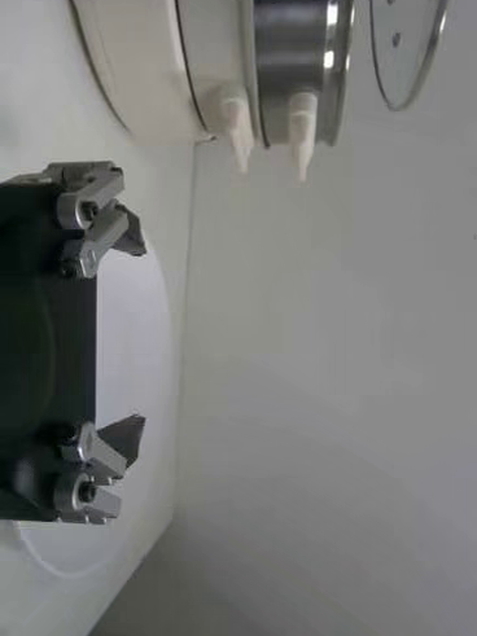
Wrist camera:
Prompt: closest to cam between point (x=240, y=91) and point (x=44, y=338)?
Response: Point (x=44, y=338)

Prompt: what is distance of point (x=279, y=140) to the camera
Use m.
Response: 0.433 m

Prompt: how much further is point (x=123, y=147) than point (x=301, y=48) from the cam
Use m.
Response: 0.122 m

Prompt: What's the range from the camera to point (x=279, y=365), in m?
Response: 0.702 m

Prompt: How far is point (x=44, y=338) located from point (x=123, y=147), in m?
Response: 0.368 m

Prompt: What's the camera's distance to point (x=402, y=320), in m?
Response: 0.675 m

